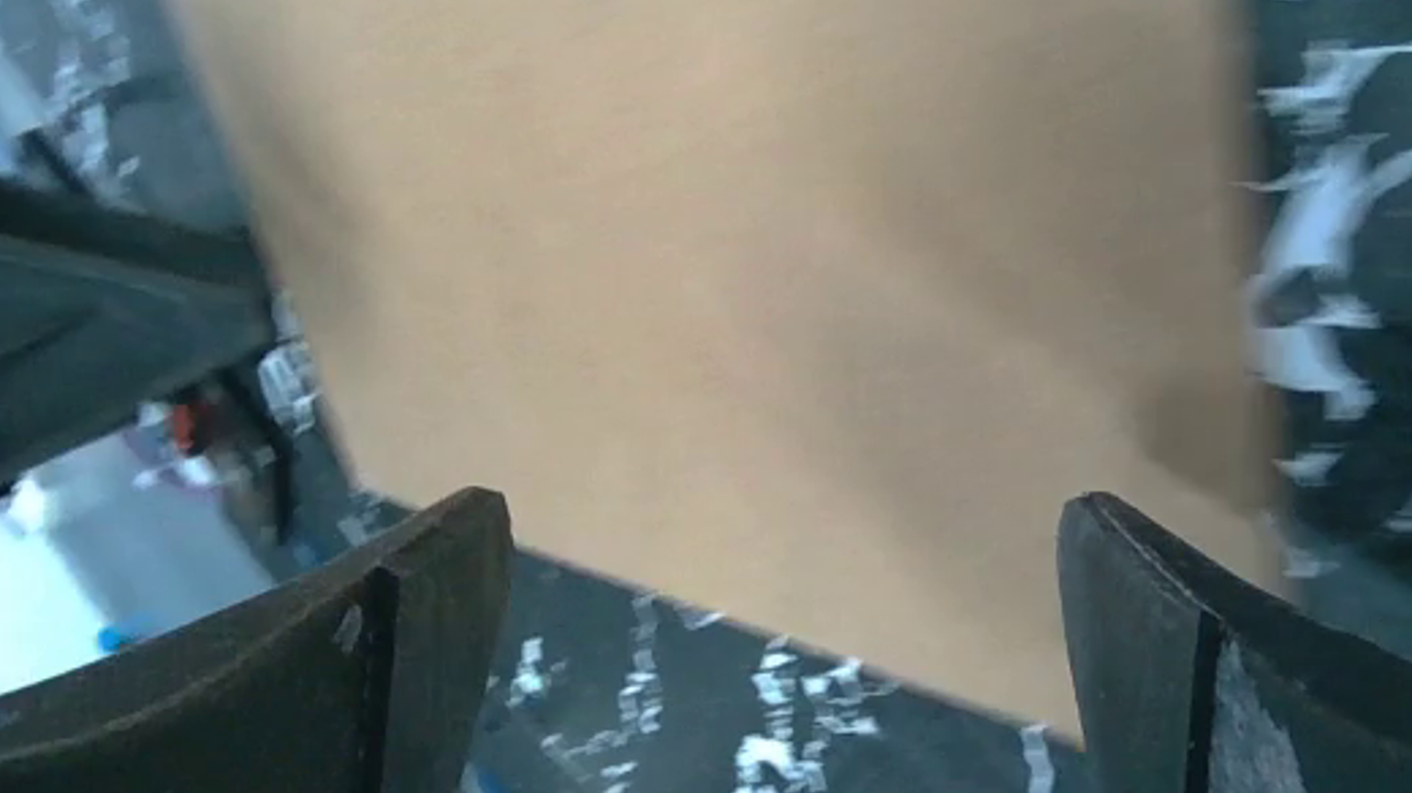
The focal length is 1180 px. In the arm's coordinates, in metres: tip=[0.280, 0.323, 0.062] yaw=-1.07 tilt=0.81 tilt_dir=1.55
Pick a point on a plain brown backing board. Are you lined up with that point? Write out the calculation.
Plain brown backing board: pixel (704, 14)
Going straight down, the gripper lands at: (982, 383)
Offset right in the picture ~ -0.056 m
Offset up in the picture ~ 0.048 m
Picture right, in the arm's axes = (cos(yaw), sin(yaw)) = (cos(-1.07), sin(-1.07)) = (0.480, -0.877)
Picture up, in the arm's axes = (-sin(yaw), cos(yaw)) = (0.877, 0.480)
Move = offset right * picture right + offset up * picture up = -0.056 * (0.480, -0.877) + 0.048 * (0.877, 0.480) = (0.015, 0.072) m
Target = tip + move = (0.280, 0.323) + (0.015, 0.072) = (0.295, 0.395) m
Length of the move = sqrt(0.015**2 + 0.072**2) = 0.074 m
Lined up (within 0.02 m)? 0.074 >= 0.02, so no
